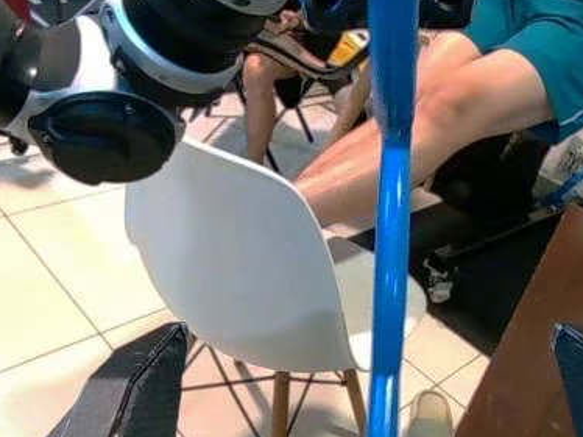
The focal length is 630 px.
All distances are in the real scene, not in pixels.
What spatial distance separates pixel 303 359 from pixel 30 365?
746mm

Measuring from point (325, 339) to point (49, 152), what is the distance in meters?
0.58

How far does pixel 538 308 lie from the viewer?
639mm

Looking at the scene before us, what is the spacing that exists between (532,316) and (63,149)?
497 millimetres

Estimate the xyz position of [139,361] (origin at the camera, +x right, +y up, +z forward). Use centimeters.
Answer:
(-2.2, -2.1, 9.3)

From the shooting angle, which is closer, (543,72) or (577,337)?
(577,337)

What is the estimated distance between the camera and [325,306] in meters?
0.80

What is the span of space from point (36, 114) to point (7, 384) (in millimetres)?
1152

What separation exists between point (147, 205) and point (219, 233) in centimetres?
14.8

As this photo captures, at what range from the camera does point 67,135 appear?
0.30m

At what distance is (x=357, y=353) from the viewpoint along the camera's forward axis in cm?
90.8

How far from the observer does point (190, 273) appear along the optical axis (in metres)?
0.87

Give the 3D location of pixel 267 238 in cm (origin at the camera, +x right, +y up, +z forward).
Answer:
(-2.8, -2.4, 75.1)

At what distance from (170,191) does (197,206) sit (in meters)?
0.05

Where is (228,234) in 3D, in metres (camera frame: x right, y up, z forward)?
(-0.077, -0.021, 0.785)

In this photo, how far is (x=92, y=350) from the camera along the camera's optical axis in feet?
4.52

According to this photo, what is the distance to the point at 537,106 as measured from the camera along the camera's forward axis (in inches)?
42.62

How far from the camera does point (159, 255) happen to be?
907 mm

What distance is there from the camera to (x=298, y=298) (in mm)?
798
